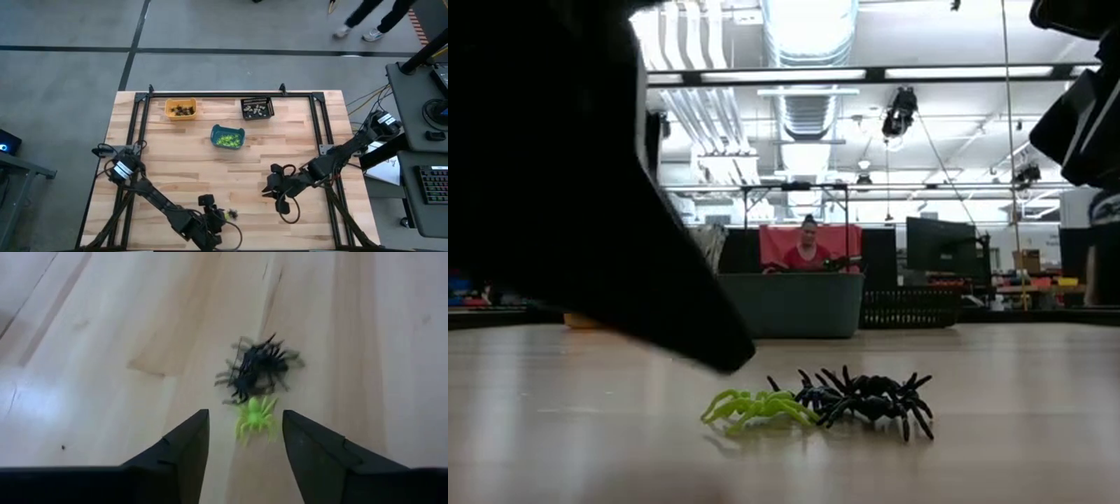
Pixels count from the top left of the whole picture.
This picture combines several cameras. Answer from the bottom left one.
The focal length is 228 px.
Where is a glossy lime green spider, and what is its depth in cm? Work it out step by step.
Position in the image: (256, 418)
Endpoints: (237, 419), (275, 421)
Span in pixels = √((275 - 237)² + (421 - 419)²) = 38 px
Physical span ≈ 2.2 cm
Depth = focal length × physical span / span in pixels = 228 × 2.2 / 38 = 13.2 cm
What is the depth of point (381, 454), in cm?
11.2
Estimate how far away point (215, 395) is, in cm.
13.9
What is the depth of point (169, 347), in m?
0.159
